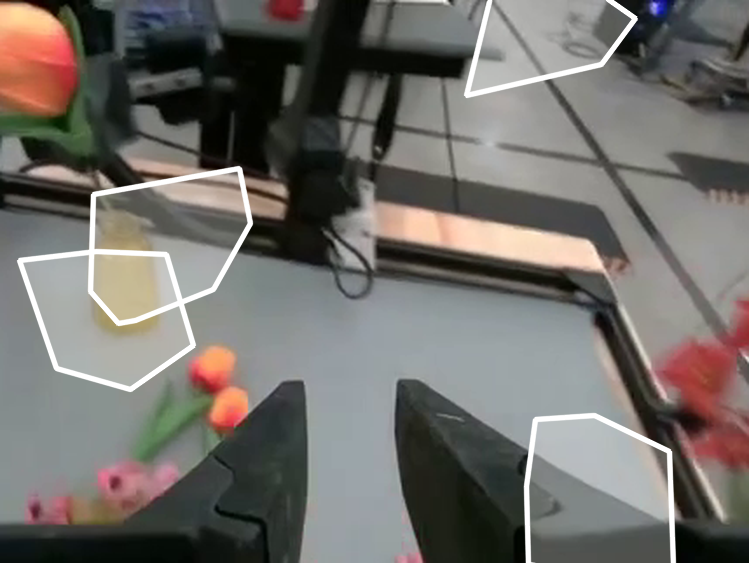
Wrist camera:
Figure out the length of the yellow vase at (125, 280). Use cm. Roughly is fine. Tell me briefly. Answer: Around 12 centimetres, longest side.
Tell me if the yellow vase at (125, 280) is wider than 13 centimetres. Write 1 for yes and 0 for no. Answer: 0
